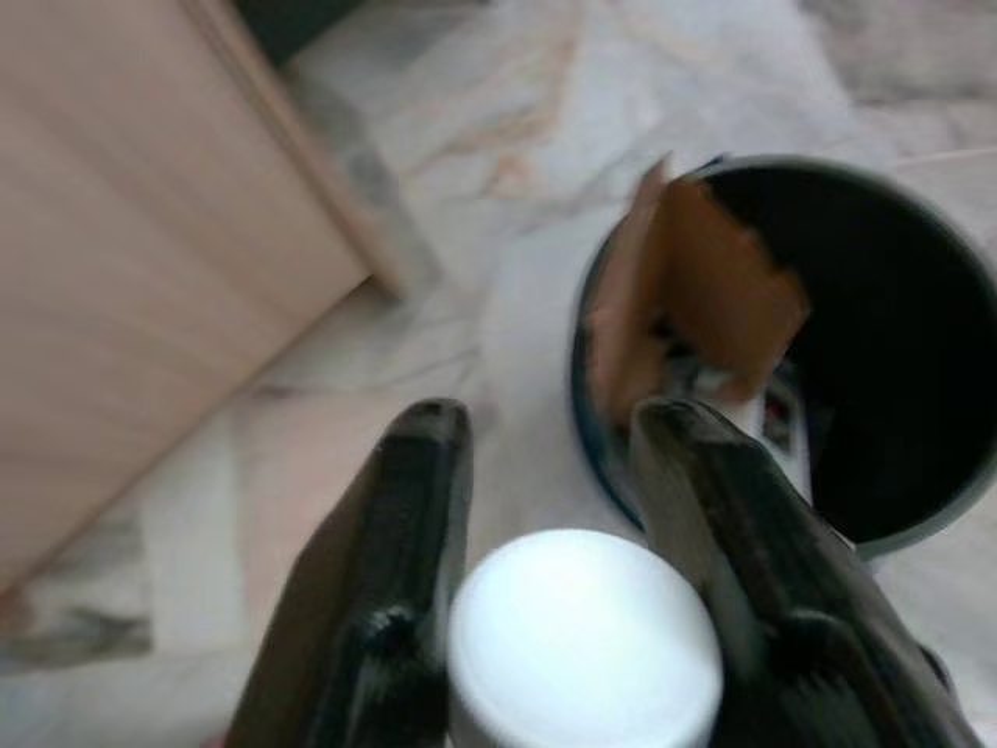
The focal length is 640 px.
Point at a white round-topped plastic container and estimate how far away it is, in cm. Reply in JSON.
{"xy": [584, 639], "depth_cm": 6.1}
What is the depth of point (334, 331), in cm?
79.0
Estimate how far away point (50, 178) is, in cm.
36.2
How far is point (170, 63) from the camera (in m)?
0.363
